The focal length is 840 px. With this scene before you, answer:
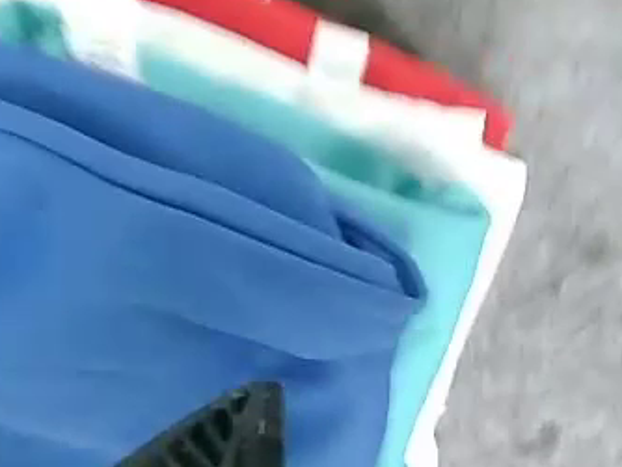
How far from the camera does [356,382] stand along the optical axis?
0.188m

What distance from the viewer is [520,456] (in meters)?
0.294

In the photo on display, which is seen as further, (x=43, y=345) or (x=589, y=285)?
(x=589, y=285)

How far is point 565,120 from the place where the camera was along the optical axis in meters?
0.293

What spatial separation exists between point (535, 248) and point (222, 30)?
13.2cm

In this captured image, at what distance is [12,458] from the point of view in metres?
0.200

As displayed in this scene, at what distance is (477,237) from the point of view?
0.190 metres

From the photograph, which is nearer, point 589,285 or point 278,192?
point 278,192

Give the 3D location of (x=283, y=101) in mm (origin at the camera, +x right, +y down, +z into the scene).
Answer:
(-7, -35, 223)

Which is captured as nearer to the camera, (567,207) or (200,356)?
(200,356)

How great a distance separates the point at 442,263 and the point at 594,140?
5.17 inches

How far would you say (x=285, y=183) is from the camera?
0.179 m

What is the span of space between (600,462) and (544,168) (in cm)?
11.0

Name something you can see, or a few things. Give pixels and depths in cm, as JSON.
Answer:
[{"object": "teal shirt", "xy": [432, 242], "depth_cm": 19.0}]

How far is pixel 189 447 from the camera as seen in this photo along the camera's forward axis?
0.363 ft

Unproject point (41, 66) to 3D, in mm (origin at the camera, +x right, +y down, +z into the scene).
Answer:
(-54, -34, 174)

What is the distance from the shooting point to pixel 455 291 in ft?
0.628

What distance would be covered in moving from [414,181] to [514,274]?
9.0 centimetres
